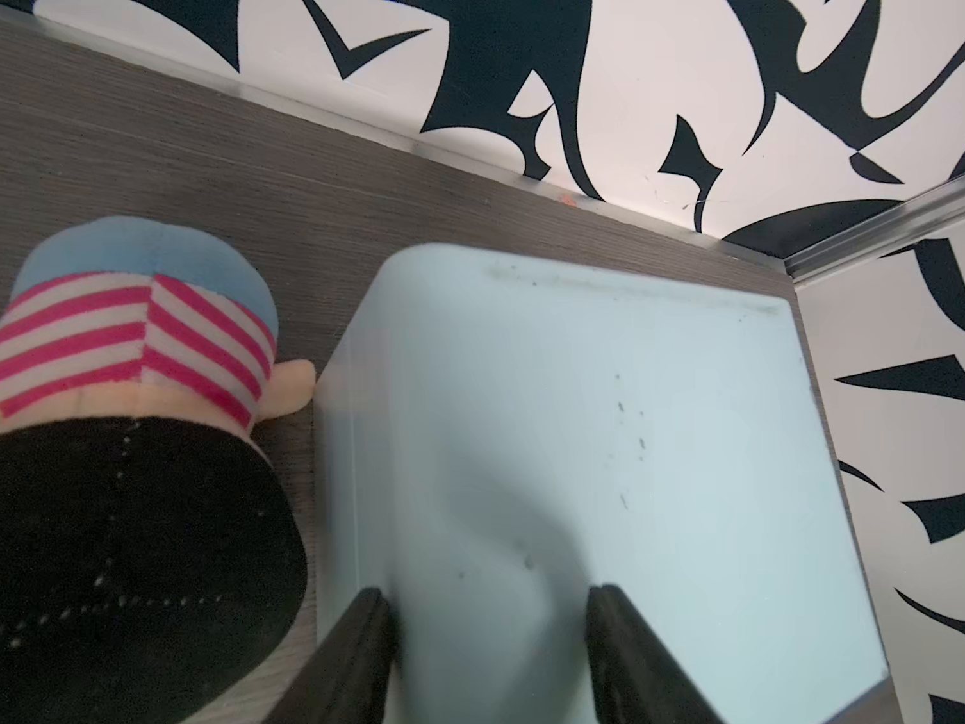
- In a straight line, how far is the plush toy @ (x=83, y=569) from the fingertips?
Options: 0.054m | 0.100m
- 0.100m
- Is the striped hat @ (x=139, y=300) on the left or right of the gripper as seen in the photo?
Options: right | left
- left
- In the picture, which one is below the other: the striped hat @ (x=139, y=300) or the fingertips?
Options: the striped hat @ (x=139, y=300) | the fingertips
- the fingertips
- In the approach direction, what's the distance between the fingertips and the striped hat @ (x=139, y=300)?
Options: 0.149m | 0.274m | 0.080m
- 0.080m
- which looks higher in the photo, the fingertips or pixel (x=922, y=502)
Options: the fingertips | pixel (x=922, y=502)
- pixel (x=922, y=502)
